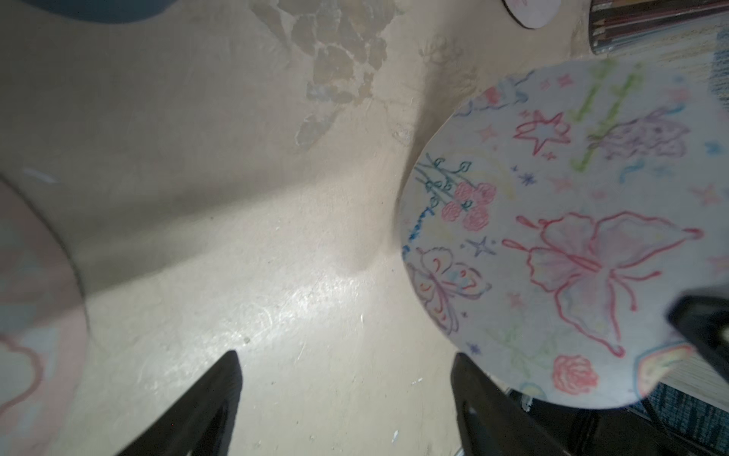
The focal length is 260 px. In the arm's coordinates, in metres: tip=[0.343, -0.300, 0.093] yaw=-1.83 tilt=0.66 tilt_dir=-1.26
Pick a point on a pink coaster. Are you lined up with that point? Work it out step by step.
Pink coaster: at (59, 331)
Where the gripper would land if lowered vertically: (291, 296)
Error right in the picture ≈ -0.096 m
Error up in the picture ≈ 0.009 m (measured in the arm's xy plane; from this camera angle, the point appears below the landing spot)
Picture right, in the arm's axes = (cos(yaw), sin(yaw)) = (cos(-1.83), sin(-1.83)) = (-0.256, -0.967)
Picture up, in the arm's axes = (-sin(yaw), cos(yaw)) = (0.967, -0.256)
Move = error right × picture right + error up × picture up = -0.096 × (-0.256, -0.967) + 0.009 × (0.967, -0.256) = (0.033, 0.091) m
New position = tip + move = (0.343, -0.300) + (0.033, 0.091) = (0.376, -0.209) m
Length of the move = √(0.033² + 0.091²) = 0.097 m
Lined up (within 0.02 m)? 0.097 ≥ 0.02, so no
